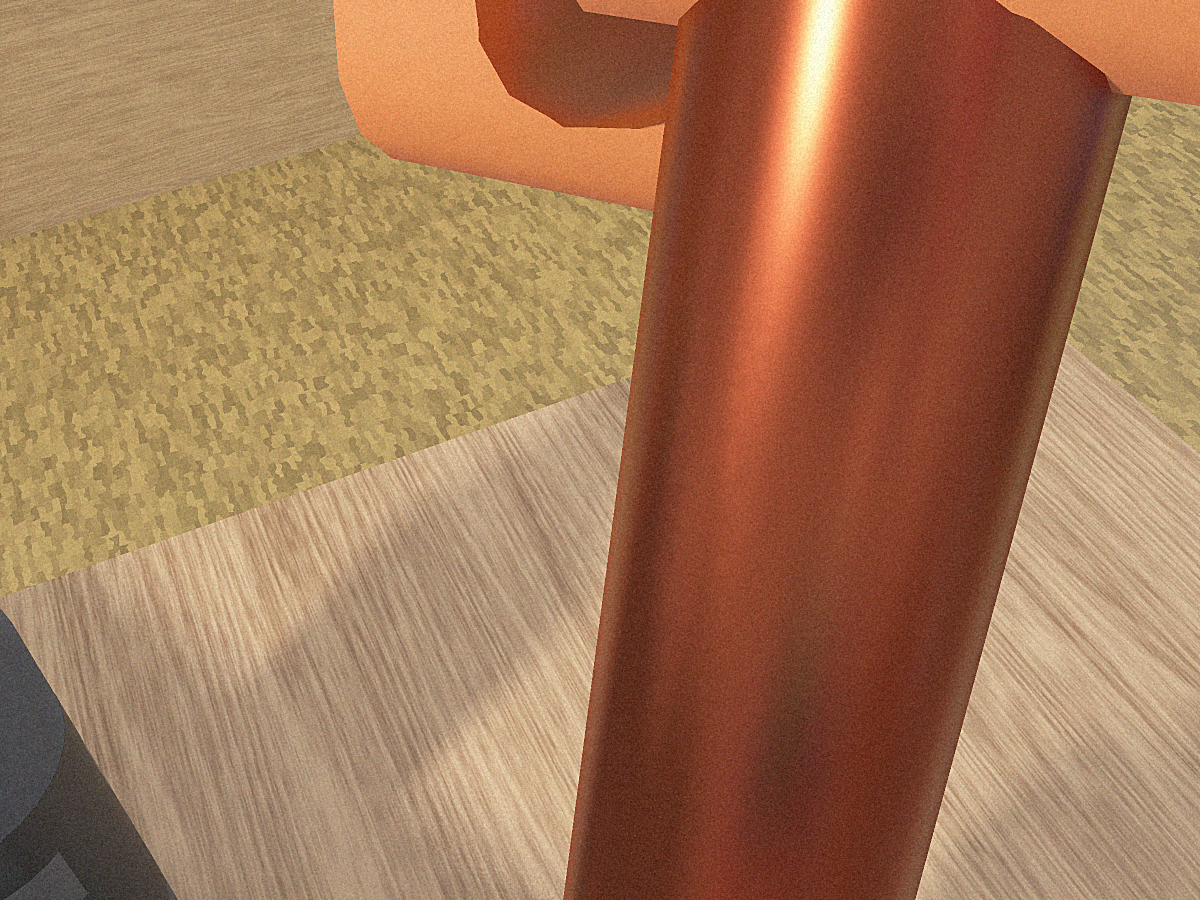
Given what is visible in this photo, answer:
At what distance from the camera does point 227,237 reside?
2.465m

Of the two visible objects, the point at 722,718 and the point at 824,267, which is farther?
the point at 722,718

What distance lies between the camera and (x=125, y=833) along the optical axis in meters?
0.423

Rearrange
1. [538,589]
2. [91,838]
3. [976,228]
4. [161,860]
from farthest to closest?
[538,589] → [161,860] → [91,838] → [976,228]

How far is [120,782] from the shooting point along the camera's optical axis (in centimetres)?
54.1

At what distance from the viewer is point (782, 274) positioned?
17.1cm

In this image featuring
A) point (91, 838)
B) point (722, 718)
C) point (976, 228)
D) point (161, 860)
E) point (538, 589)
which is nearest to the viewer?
point (976, 228)

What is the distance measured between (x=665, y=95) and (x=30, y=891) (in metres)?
0.293

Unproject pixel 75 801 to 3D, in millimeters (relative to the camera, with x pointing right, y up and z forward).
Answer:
(-157, -105, 384)

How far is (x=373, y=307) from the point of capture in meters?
2.289

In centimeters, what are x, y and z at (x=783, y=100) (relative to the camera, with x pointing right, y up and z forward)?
(2.3, 4.5, 16.4)

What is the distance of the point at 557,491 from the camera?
649 mm

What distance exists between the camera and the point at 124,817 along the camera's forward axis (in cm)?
42.8

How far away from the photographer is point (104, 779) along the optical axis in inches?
16.39

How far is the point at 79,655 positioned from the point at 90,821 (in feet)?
0.701

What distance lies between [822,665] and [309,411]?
198.0 cm

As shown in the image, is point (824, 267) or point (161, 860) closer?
point (824, 267)

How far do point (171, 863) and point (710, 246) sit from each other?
0.430 metres

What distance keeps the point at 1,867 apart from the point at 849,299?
312 millimetres

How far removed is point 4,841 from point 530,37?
0.860 feet

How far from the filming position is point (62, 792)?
1.235ft

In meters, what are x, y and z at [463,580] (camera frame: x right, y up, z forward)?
(-0.065, -0.062, 0.611)
